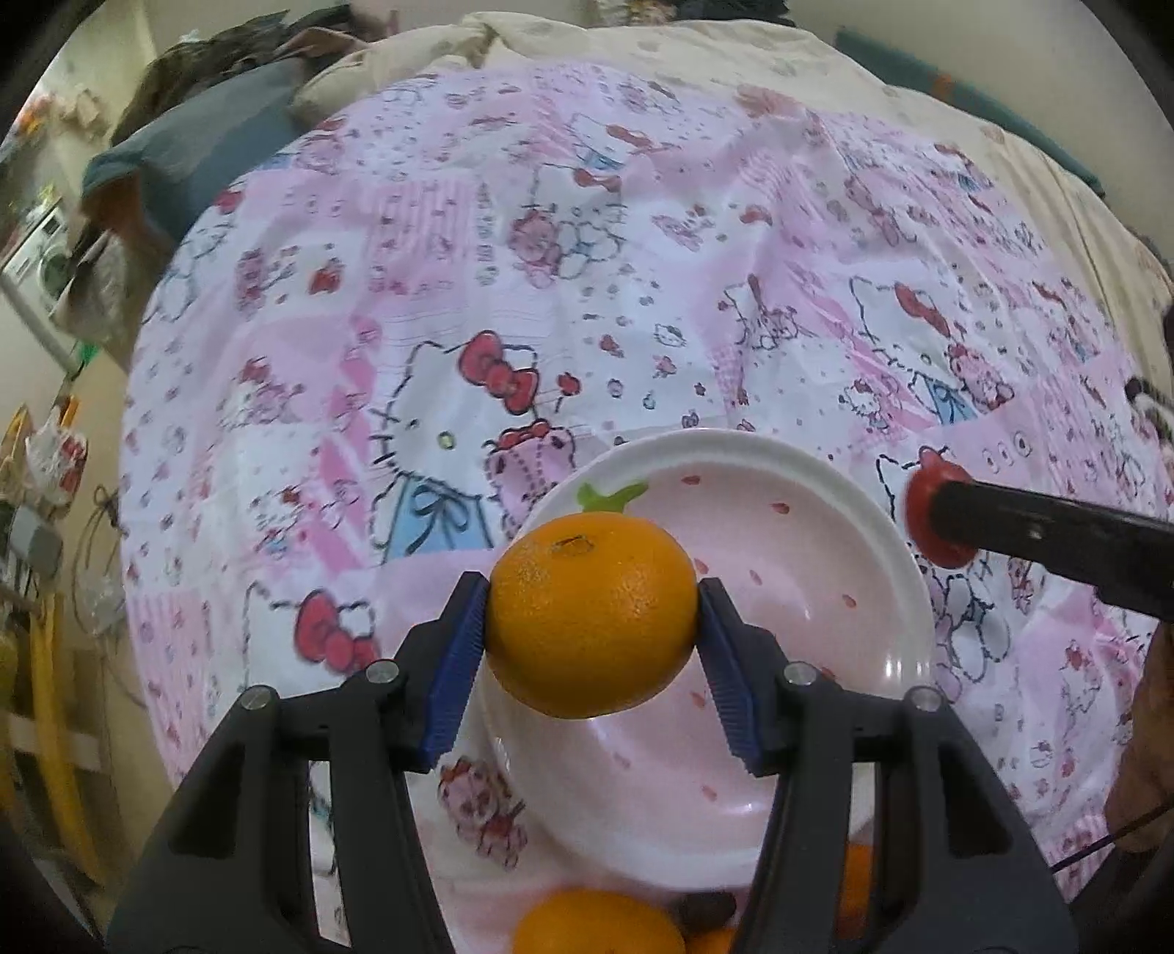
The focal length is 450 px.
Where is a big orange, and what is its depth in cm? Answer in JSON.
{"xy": [593, 601], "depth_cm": 9.8}
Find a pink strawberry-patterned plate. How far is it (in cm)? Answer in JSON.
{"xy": [646, 793], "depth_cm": 14.6}
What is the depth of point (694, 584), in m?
0.112
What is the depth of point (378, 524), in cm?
18.9
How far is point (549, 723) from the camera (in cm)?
15.4
